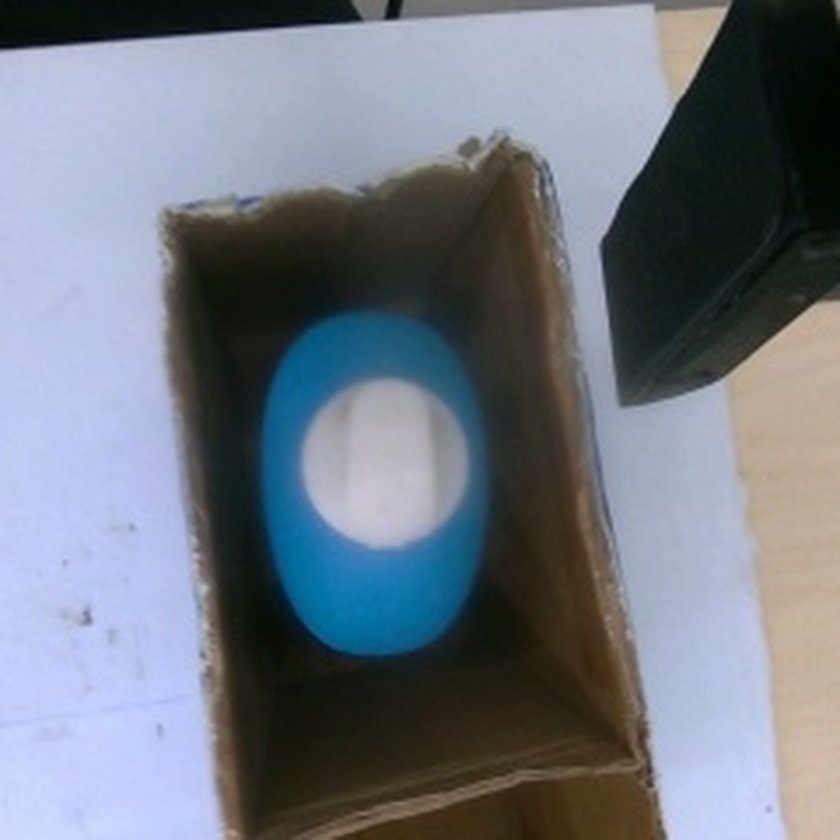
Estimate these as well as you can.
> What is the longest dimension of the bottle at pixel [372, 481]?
Roughly 8.0 cm.
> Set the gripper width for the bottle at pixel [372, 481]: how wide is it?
That'd be about 4.9 cm.
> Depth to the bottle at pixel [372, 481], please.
I'd estimate 14.1 cm.
